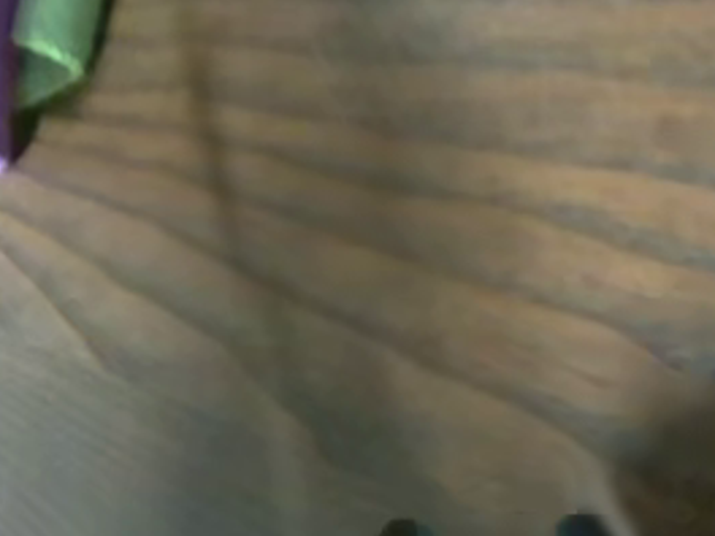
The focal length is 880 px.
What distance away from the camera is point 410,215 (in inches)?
5.73

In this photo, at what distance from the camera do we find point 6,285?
0.275 metres

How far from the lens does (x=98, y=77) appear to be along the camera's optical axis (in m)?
0.249

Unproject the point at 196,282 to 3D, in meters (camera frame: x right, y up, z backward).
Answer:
(-0.033, -0.003, -0.193)

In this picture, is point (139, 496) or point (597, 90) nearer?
point (597, 90)

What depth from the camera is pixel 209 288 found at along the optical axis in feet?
0.620

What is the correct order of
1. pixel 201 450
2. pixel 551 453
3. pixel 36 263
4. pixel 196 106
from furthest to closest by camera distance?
pixel 36 263 → pixel 196 106 → pixel 201 450 → pixel 551 453

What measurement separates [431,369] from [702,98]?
0.057 meters

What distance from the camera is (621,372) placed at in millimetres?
110

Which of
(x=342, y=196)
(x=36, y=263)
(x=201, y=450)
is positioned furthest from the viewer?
(x=36, y=263)

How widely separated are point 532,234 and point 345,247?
0.042 m

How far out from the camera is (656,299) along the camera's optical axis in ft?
0.354

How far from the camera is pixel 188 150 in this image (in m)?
0.205

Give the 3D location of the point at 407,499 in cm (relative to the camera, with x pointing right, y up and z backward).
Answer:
(0.8, -3.6, -13.6)

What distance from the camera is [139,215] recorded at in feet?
0.716

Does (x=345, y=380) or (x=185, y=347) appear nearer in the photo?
(x=345, y=380)

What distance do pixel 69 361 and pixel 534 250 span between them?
0.486ft

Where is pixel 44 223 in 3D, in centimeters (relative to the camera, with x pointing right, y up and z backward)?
(-8.6, 1.3, -26.0)

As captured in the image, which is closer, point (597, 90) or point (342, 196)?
point (597, 90)

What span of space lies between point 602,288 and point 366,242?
0.164ft

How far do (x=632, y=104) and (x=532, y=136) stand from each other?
0.017m

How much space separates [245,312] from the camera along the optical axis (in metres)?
0.178
